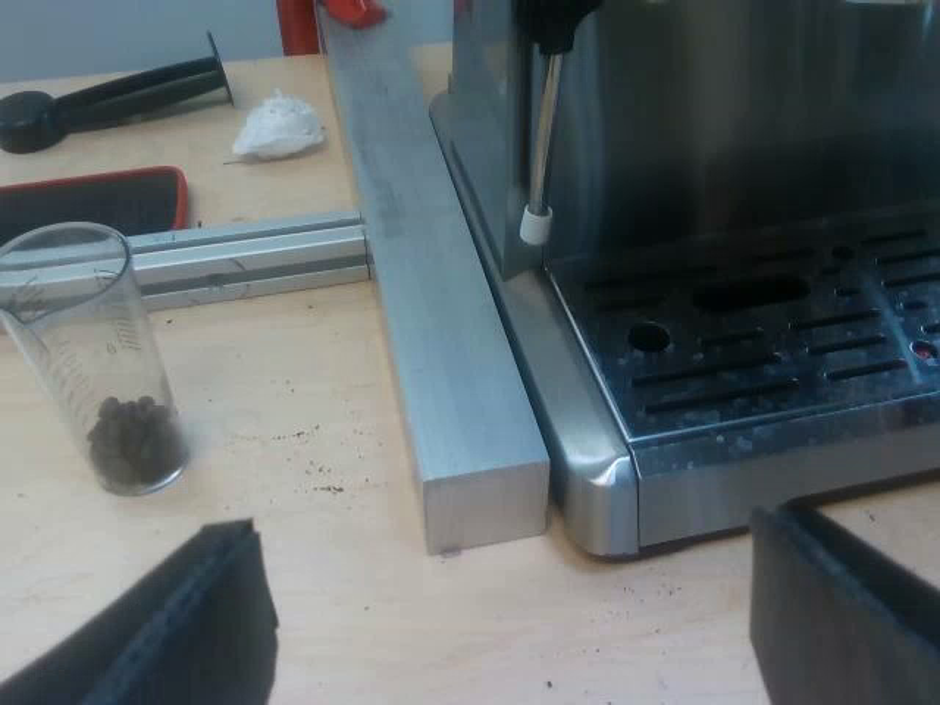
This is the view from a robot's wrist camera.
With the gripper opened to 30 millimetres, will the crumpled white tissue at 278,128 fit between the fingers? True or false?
False
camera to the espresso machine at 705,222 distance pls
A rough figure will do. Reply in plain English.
423 millimetres, roughly.
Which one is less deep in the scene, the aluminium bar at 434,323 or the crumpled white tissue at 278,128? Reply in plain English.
The aluminium bar is closer.
